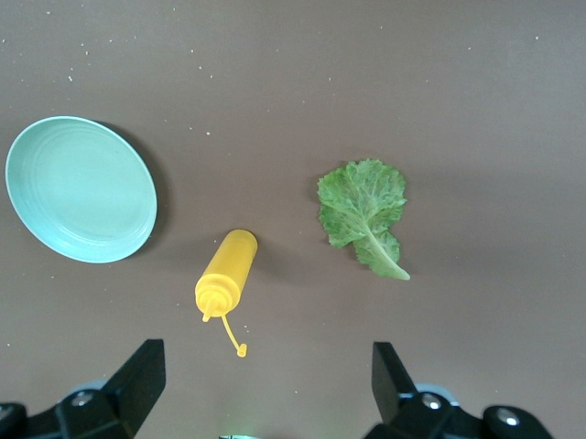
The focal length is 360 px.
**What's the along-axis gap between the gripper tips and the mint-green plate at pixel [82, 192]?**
32.9cm.

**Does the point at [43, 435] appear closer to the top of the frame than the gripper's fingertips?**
No.

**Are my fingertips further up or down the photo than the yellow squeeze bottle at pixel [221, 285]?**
Down.

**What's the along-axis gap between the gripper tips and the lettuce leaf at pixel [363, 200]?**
29.1cm.

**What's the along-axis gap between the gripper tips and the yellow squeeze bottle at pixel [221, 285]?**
19.4cm.

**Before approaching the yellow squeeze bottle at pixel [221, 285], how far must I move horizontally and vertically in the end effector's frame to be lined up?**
6.3cm to the left, 2.9cm down.

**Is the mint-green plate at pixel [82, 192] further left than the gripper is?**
Yes.

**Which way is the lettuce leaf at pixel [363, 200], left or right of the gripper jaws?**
Right.

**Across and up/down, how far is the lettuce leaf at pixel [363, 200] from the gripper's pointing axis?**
9.9cm to the right, 5.2cm up.

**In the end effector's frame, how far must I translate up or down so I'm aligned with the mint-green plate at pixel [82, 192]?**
6.1cm up.

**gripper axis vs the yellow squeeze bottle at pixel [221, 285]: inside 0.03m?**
No.

